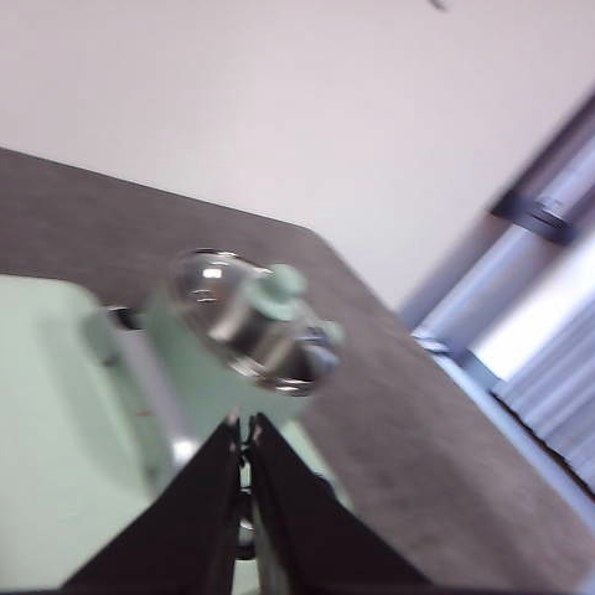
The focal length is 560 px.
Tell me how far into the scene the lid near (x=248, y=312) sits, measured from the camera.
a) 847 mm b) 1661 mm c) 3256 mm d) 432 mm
d)

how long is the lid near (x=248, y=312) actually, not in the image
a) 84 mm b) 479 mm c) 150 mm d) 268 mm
c)

